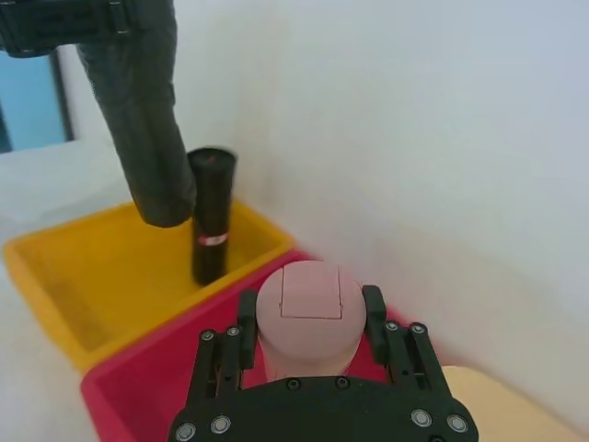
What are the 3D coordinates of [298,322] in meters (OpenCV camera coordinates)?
(0.003, 0.044, 0.157)

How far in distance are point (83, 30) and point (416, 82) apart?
0.220m

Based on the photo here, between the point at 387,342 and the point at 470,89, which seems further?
the point at 470,89

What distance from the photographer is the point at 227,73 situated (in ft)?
1.333

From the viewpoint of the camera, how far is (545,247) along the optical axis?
0.255m

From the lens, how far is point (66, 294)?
0.390 m

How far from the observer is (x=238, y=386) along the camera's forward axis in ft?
0.416

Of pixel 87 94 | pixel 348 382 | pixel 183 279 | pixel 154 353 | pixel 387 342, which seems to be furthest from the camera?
pixel 87 94

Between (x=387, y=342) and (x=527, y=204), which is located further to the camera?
(x=527, y=204)

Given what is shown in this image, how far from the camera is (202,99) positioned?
45.4cm

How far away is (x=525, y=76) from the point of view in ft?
0.747

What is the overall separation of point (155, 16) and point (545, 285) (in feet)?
1.025

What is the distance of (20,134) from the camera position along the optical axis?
0.877 m

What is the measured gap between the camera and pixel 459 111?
26.1 cm

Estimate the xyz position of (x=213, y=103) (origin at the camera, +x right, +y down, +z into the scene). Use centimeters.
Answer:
(-9.7, -14.4, 44.4)

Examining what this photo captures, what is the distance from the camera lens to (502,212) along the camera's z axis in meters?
0.266

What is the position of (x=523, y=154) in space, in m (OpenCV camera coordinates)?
(0.157, -0.046, 0.244)

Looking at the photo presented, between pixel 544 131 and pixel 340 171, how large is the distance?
16.7 centimetres

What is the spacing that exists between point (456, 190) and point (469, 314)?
11.4 cm

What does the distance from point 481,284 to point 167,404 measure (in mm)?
287

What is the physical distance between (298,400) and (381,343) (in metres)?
0.054

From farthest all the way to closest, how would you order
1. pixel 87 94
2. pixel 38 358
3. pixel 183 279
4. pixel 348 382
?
pixel 87 94 > pixel 183 279 > pixel 38 358 > pixel 348 382

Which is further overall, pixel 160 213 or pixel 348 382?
pixel 160 213
